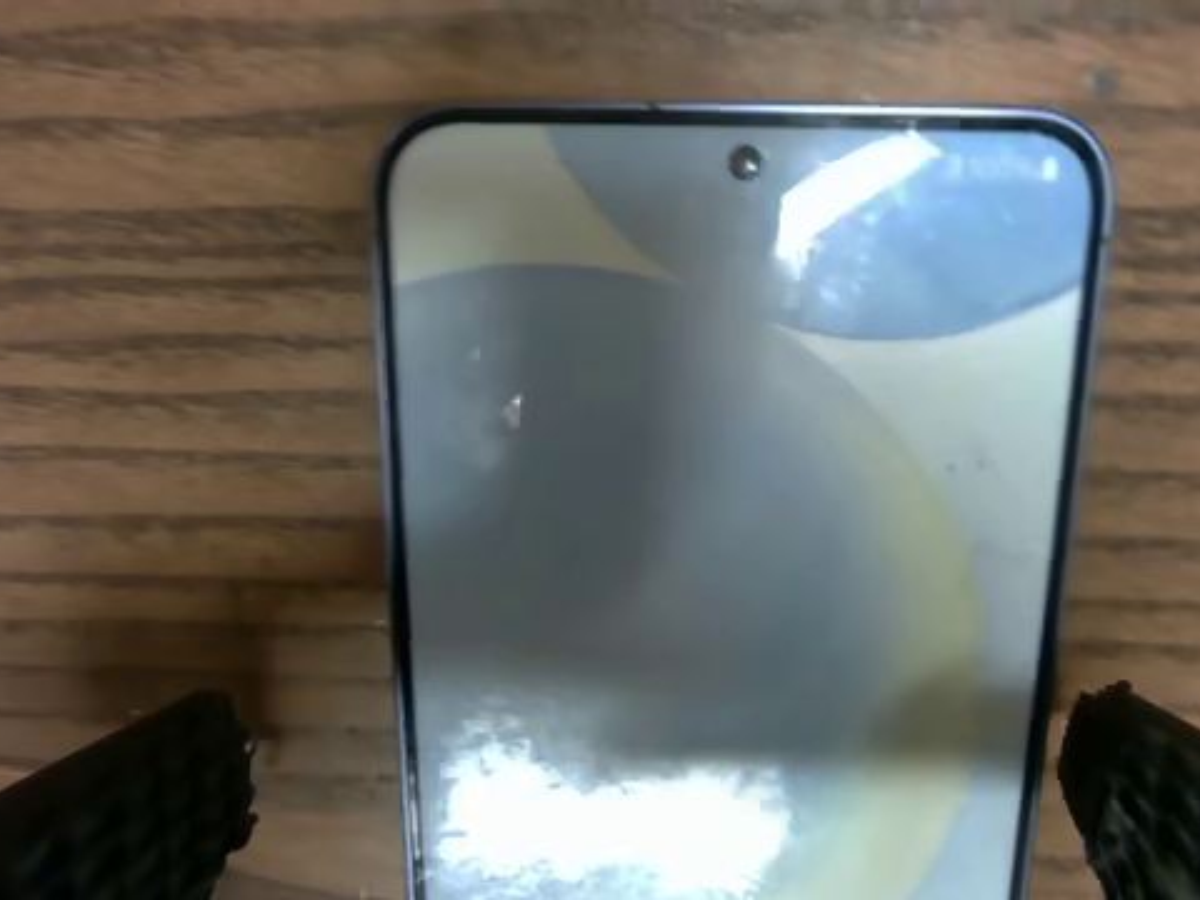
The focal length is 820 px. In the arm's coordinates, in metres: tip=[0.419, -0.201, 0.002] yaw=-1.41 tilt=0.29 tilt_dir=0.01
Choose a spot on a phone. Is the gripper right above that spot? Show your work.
Phone: at (743, 501)
Spot straight below the gripper: (634, 738)
Gap right in the image ≈ 0.012 m
Gap up in the image ≈ 0.029 m
Image right, in the arm's axes = (cos(yaw), sin(yaw)) = (cos(-1.41), sin(-1.41)) = (0.160, -0.987)
Image up, in the arm's axes = (-sin(yaw), cos(yaw)) = (0.987, 0.160)
Move = gap right · image right + gap up · image up = 0.012 · (0.160, -0.987) + 0.029 · (0.987, 0.160) = (0.031, -0.007) m
Goal = tip + move = (0.419, -0.201) + (0.031, -0.007) = (0.450, -0.208) m
Length of the move = √(0.031² + (-0.007)²) = 0.032 m
Lined up (within 0.02 m)? 0.032 ≥ 0.02, so no
